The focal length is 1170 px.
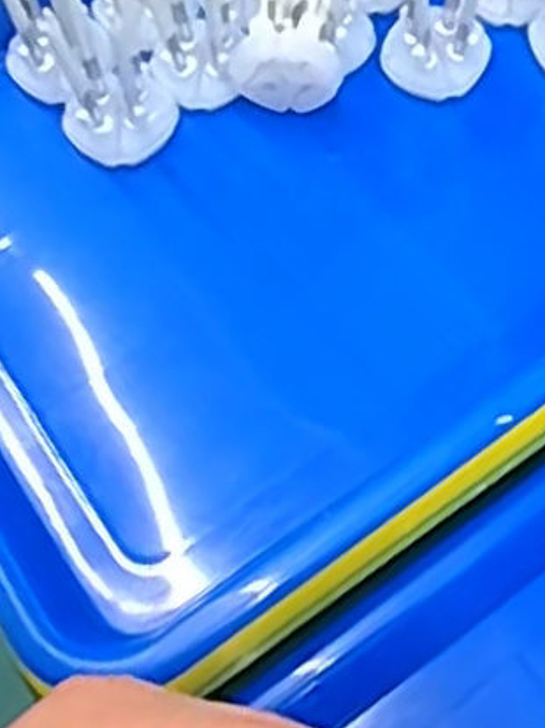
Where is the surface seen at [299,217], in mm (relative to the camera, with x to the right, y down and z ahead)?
(9, -49, 385)

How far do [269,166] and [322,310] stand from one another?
0.059 m

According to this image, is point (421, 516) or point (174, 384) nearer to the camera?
point (421, 516)

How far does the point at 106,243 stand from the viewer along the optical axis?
383 mm

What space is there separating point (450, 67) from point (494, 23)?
3.0 cm

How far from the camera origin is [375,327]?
1.199 feet

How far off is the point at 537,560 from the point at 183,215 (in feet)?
0.517

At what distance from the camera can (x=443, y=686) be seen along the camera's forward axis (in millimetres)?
340

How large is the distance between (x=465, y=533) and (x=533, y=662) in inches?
1.72

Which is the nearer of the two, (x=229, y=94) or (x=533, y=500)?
(x=533, y=500)

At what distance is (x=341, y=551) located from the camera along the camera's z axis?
1.004ft

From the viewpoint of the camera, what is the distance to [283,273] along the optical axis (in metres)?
0.377

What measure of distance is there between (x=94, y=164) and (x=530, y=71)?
0.512 feet

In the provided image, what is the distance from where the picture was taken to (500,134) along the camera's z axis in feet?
1.299

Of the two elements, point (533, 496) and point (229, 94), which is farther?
point (229, 94)

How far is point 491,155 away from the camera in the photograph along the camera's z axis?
394mm

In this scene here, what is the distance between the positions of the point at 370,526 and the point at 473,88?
0.562 feet

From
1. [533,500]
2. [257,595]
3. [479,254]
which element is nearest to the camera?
[257,595]

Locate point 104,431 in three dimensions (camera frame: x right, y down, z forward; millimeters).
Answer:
(-49, 19, 352)

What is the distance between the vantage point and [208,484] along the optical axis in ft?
1.124

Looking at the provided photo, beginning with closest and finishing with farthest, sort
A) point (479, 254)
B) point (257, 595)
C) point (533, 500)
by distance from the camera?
1. point (257, 595)
2. point (533, 500)
3. point (479, 254)

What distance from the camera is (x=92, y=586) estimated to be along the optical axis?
329mm

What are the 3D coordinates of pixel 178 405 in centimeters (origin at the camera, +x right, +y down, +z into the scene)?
(-2.8, 1.2, 35.5)
